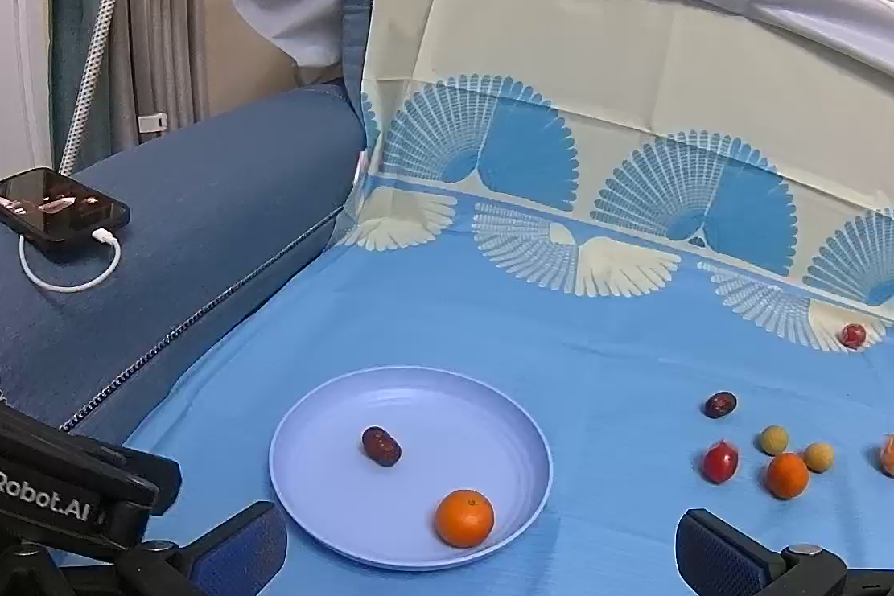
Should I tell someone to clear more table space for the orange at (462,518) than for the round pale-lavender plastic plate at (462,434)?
No
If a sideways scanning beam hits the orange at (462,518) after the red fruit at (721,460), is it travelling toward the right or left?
Left
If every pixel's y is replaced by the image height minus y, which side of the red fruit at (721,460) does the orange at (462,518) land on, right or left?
Left
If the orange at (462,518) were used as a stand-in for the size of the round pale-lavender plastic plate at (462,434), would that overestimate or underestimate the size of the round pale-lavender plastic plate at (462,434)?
Underestimate
